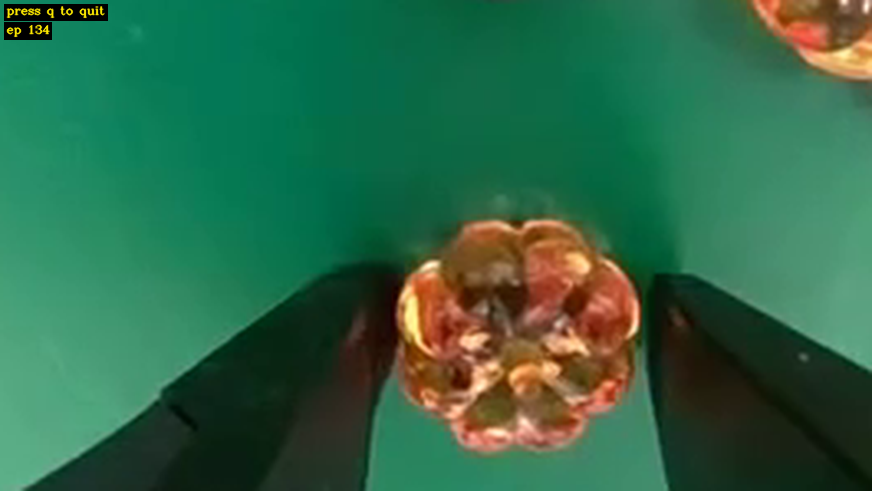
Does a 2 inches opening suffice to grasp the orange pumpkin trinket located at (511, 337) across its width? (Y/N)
Y
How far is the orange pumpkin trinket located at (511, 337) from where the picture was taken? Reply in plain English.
Approximately 3.7 inches.
